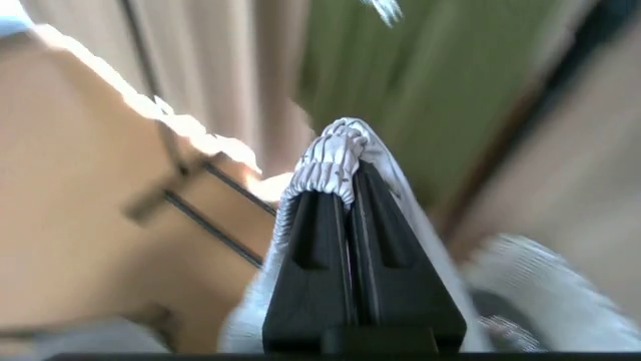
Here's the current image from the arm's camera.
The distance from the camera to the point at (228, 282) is 84.9 cm.
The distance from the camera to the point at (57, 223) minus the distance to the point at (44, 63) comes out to -41.7 cm.
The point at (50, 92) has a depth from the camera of 122.6 cm.
